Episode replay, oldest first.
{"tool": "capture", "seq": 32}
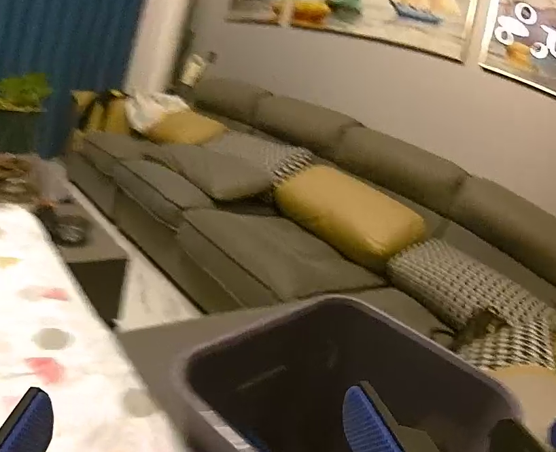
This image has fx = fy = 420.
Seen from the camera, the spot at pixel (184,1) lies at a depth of 2.90 metres.
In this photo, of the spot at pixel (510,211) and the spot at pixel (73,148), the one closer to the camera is the spot at pixel (510,211).
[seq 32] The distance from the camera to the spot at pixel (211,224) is 1.49 metres.
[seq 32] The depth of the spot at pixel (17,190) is 0.77 metres.
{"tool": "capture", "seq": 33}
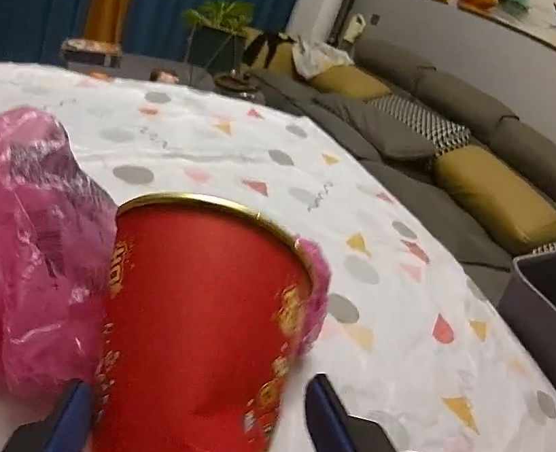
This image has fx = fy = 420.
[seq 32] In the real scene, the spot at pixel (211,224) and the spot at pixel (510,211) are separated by 1.19 metres, point to point.
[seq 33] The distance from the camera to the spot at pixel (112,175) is 0.29 metres.
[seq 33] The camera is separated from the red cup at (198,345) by 0.10 metres.
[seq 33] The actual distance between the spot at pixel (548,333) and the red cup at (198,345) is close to 0.36 metres.
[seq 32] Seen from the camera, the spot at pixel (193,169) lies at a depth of 1.86 metres.
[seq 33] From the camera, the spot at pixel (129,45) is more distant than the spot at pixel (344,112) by 0.75 metres.
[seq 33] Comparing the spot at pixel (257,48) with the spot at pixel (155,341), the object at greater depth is the spot at pixel (257,48).
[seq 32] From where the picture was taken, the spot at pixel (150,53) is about 2.94 metres away.
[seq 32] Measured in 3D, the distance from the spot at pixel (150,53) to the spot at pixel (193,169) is 1.64 metres.
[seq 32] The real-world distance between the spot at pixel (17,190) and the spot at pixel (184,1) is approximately 2.73 metres.
